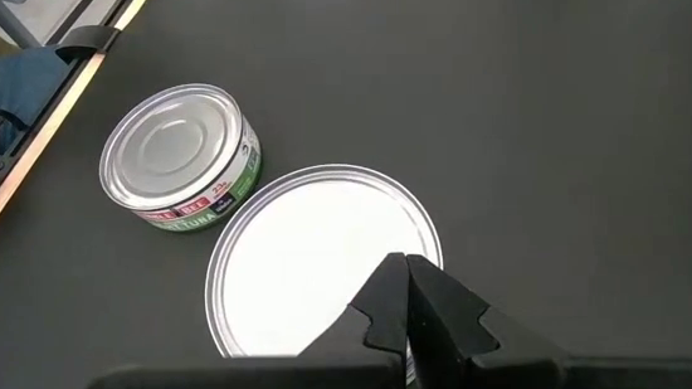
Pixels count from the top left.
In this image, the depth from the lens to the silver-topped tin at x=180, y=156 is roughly 230 mm.
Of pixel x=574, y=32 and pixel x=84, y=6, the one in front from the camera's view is pixel x=574, y=32.
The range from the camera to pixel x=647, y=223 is 186 mm.
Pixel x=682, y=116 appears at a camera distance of 208 mm.
